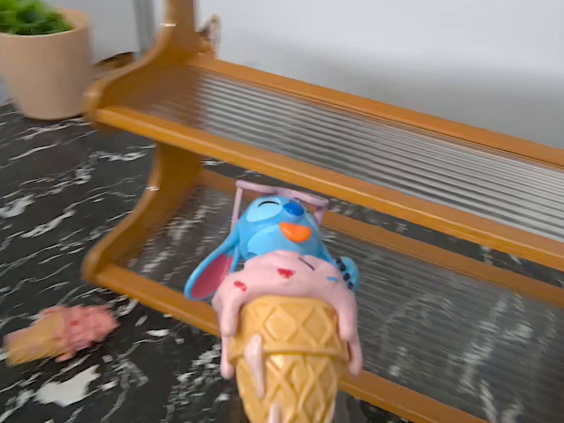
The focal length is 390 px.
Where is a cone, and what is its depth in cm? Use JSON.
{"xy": [296, 323], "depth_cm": 9.2}
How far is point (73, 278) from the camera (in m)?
0.38
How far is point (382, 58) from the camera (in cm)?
59.4
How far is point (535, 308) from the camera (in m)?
0.40
